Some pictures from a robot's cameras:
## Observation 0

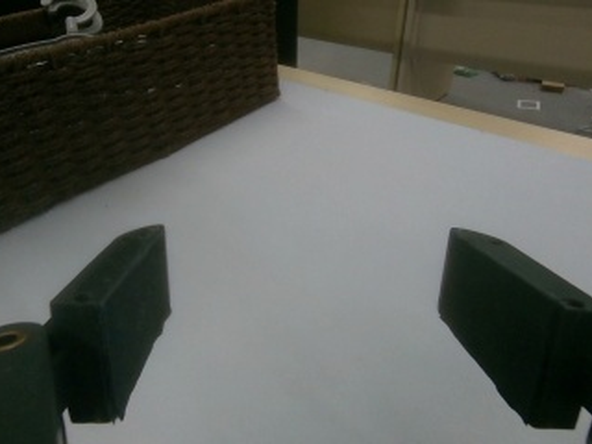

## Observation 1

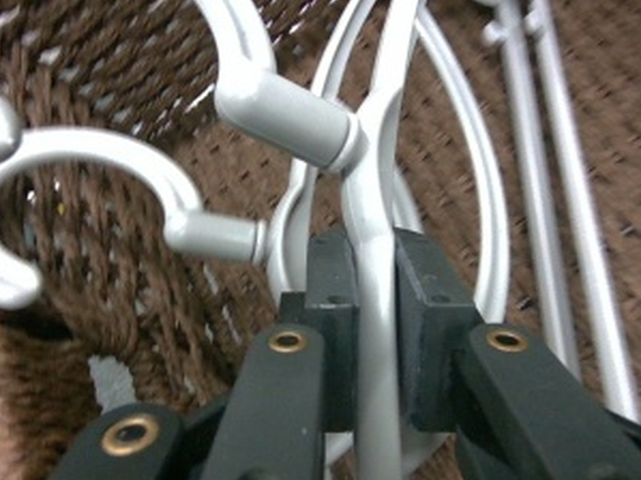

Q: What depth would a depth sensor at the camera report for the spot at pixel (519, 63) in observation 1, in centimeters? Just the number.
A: 20.5
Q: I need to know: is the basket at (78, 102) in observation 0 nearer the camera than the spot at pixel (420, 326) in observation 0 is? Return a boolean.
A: False
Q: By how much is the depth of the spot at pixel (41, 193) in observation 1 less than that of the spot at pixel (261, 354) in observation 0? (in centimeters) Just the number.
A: 7.7
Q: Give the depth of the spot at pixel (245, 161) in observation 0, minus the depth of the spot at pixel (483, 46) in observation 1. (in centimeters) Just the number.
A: 17.1
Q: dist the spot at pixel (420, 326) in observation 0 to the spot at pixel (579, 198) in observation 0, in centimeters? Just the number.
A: 19.4
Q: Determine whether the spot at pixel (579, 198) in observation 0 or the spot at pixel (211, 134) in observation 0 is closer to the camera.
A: spot at pixel (579, 198) in observation 0
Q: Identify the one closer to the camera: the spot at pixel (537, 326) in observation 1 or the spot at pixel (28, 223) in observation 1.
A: spot at pixel (28, 223) in observation 1
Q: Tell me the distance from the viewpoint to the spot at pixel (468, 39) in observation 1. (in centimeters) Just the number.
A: 22.2
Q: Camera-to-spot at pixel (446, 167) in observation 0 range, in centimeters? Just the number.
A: 37.1
